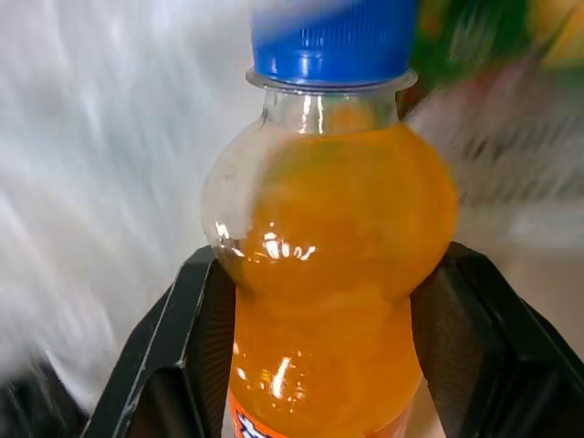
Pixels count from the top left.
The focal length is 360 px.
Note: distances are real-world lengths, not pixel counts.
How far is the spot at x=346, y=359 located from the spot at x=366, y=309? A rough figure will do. Roughly 16 mm
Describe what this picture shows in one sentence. A black gripper holds a clear plastic bottle of orange drink with a blue cap, with whitish, blurry material in the background.
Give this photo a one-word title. Bottle
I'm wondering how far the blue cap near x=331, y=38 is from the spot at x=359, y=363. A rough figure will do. Roughly 70 mm
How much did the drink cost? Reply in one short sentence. I can't tell its price from the photo.
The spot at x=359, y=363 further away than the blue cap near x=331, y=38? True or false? True
